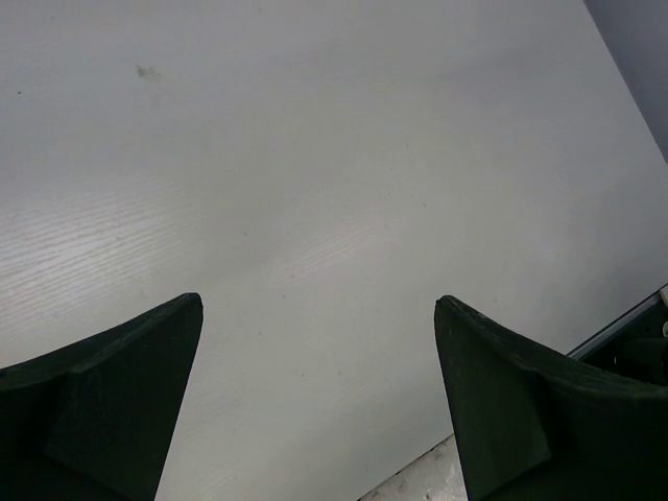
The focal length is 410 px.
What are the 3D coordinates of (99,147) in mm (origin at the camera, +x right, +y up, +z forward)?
(-201, 95, 352)

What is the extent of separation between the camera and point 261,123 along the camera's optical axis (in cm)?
40.1

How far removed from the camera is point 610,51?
61.7cm

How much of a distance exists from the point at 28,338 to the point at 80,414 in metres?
0.298

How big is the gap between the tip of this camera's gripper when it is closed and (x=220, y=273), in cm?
23.3

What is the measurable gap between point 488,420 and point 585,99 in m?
0.604

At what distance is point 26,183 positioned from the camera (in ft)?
1.084

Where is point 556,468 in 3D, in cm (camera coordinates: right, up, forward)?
(3.8, -3.6, 6.8)

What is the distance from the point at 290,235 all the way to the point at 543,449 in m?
0.331

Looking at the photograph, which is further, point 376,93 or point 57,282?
point 376,93

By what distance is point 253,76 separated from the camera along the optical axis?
0.408 m

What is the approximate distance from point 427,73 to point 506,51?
0.133 meters

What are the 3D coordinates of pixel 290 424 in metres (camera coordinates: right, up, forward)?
(-0.034, -0.147, 0.357)

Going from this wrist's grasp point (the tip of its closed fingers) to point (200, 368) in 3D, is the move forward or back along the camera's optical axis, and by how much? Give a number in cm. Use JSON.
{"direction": "forward", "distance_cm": 19.5}

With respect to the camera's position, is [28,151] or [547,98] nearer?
[28,151]

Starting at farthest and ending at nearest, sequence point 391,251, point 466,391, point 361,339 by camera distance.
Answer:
point 391,251 > point 361,339 > point 466,391

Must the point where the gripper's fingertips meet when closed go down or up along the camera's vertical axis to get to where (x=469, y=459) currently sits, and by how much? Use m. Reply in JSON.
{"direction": "down", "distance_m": 0.039}

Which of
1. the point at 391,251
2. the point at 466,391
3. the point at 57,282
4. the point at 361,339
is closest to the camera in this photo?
the point at 466,391

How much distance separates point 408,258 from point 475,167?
14.4 cm

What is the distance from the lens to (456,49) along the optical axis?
19.52 inches

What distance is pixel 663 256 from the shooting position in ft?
1.757

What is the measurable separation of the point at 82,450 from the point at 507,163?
0.506m

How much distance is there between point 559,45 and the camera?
554 millimetres

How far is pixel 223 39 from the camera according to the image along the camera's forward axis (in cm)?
40.6

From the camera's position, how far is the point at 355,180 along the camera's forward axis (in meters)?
0.420

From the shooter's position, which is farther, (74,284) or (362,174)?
(362,174)

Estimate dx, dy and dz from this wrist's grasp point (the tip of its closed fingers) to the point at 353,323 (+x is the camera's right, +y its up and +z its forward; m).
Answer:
(0.028, -0.046, 0.242)
